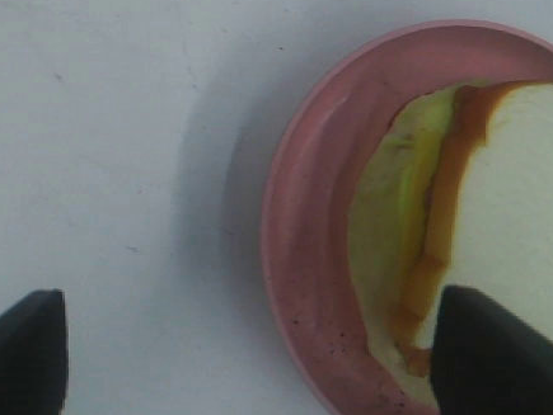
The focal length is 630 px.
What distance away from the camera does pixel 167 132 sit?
288 mm

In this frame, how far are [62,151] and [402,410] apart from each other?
19.8 cm

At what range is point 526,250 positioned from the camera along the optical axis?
28.1 centimetres

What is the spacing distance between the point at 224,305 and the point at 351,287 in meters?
0.06

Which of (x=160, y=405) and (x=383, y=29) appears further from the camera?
(x=383, y=29)

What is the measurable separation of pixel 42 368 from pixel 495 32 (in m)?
0.27

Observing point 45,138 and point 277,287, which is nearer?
point 45,138

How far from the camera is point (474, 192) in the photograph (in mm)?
274

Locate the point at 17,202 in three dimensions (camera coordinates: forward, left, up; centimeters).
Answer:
(26.9, 11.1, 0.2)

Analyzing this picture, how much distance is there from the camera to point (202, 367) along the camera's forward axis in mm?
293

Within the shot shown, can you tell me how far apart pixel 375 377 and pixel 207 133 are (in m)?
0.14

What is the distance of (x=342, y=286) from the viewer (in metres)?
0.31

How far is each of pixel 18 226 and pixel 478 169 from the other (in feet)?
0.65

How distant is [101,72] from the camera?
27.9 centimetres

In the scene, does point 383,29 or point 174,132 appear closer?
point 174,132

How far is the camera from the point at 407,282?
280 mm

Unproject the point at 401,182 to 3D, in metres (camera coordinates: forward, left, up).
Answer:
(0.294, -0.057, 0.012)

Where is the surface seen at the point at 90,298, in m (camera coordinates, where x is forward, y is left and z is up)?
(0.278, 0.081, -0.040)

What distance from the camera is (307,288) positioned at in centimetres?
30.2

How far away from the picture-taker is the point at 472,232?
0.27 metres

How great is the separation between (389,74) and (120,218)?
145 millimetres
